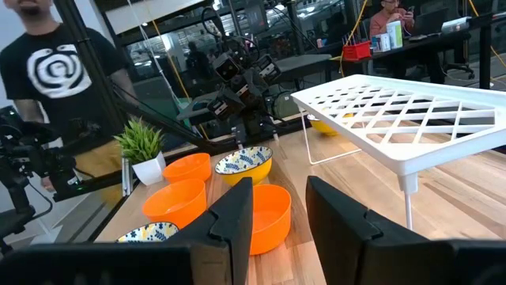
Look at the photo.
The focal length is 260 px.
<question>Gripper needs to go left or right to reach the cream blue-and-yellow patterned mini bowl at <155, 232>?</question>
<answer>Confirmed: left.</answer>
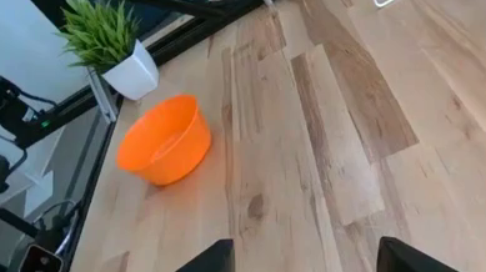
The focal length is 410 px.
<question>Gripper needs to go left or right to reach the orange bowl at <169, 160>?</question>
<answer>Confirmed: left.</answer>
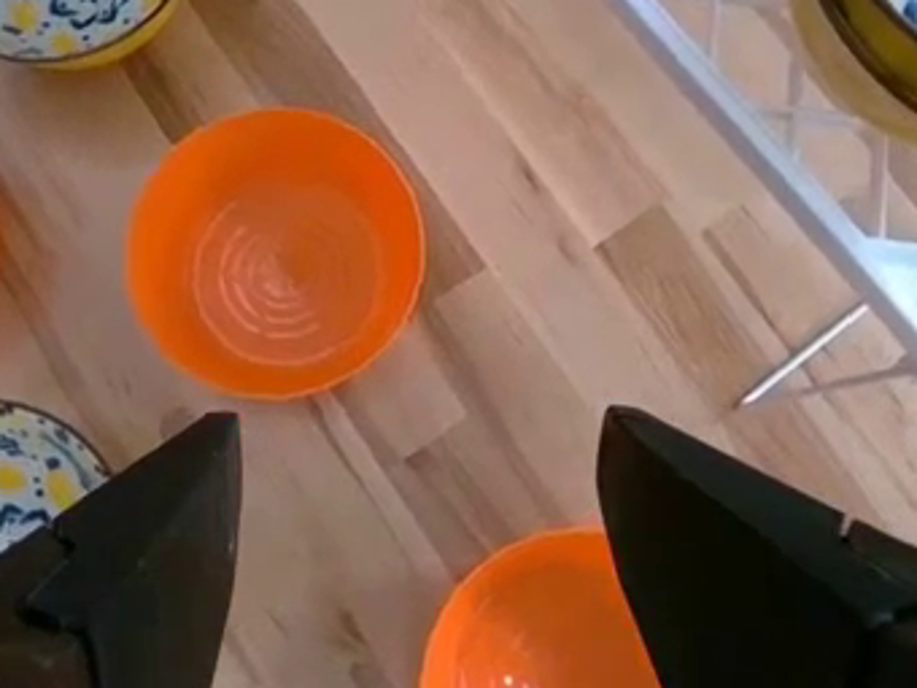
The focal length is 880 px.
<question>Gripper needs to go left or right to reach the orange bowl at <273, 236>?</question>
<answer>Confirmed: left.</answer>
